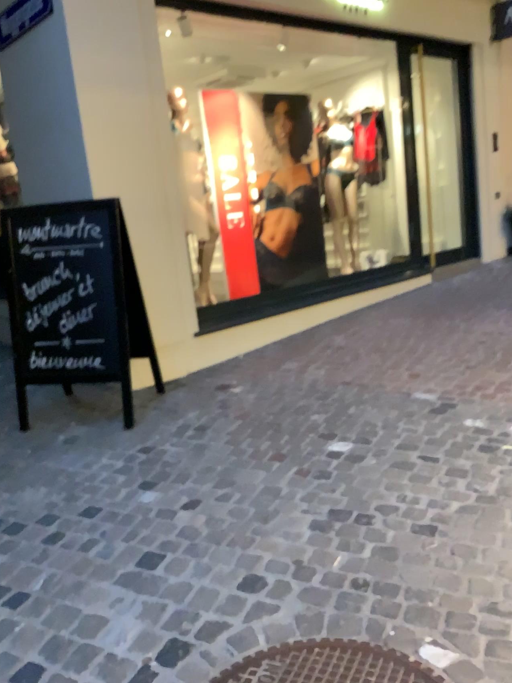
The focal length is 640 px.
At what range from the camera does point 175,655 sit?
5.87 ft

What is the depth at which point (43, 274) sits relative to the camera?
3533 millimetres

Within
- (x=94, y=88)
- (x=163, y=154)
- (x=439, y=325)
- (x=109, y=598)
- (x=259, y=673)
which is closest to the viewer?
(x=259, y=673)

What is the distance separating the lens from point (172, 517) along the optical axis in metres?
2.50

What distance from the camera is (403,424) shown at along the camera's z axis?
10.4 ft

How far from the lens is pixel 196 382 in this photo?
4226mm

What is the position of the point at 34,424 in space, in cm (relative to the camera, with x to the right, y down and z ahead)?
(-127, 47, 365)

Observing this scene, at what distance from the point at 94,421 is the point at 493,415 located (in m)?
2.13

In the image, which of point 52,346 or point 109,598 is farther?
point 52,346

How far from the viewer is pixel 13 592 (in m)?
2.13

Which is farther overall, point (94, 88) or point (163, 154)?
point (163, 154)

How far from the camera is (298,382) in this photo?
3.96 meters

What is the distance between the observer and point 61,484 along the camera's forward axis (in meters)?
2.86

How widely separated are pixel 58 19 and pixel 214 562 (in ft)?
10.6

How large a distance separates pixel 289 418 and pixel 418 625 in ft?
5.44

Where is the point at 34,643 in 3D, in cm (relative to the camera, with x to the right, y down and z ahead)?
(-66, 89, 189)

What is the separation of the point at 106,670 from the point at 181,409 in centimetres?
201

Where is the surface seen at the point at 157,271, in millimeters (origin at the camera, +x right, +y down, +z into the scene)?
(-654, -465, 4243)

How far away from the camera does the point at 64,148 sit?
4.02 meters

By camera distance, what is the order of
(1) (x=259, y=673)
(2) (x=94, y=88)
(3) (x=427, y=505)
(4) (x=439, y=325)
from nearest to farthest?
1. (1) (x=259, y=673)
2. (3) (x=427, y=505)
3. (2) (x=94, y=88)
4. (4) (x=439, y=325)

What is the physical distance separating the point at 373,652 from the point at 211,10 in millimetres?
4147

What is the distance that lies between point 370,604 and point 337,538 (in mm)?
363
